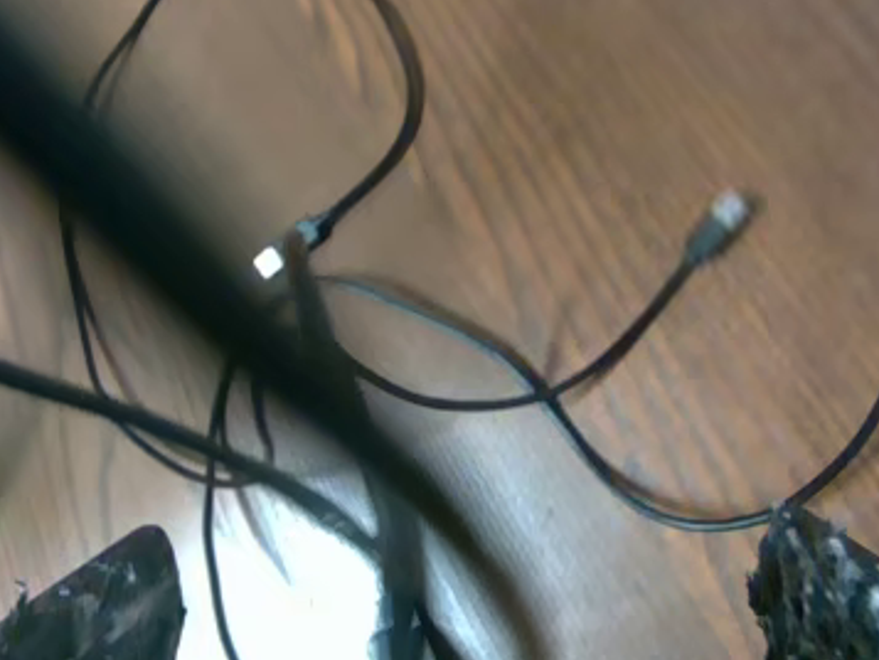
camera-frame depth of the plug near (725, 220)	35.6 cm
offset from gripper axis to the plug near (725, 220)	12.3 cm right, 4.2 cm down
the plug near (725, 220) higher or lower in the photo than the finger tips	higher
